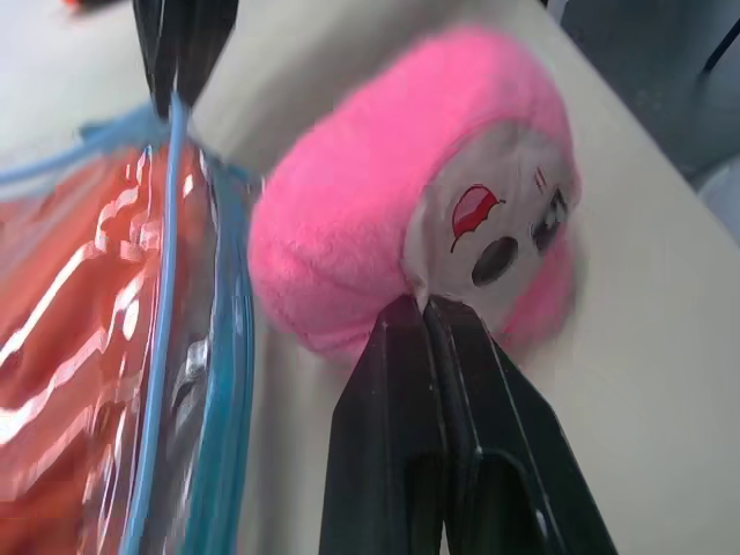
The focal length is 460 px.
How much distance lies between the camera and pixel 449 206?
92 mm

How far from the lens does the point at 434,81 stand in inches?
3.89

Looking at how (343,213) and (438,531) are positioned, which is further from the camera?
(343,213)

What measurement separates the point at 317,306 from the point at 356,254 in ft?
0.050

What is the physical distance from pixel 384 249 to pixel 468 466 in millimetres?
43

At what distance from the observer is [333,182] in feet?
0.294

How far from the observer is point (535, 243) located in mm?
119

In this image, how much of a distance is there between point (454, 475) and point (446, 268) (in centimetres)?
4.9

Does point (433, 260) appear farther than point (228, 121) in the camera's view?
No

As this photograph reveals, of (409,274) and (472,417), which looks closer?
(472,417)

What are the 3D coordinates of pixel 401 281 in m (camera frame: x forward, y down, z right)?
(0.089, 0.000, 0.006)

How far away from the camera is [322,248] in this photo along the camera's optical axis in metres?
0.087

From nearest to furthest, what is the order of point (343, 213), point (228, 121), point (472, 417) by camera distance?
point (472, 417) < point (343, 213) < point (228, 121)

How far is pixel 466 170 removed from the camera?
0.091 metres

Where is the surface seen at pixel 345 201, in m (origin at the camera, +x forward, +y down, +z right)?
(0.087, -0.015, -0.005)

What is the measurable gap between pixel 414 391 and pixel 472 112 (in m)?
0.058

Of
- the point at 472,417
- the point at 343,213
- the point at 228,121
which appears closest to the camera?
the point at 472,417

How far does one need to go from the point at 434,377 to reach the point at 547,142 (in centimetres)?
6.5

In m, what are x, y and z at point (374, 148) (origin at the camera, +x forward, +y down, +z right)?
(0.093, -0.027, 0.001)

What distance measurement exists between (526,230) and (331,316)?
5.3 cm

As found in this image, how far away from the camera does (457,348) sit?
0.225 ft

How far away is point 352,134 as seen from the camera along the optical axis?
0.318 feet

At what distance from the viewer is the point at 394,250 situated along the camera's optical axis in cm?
8.8
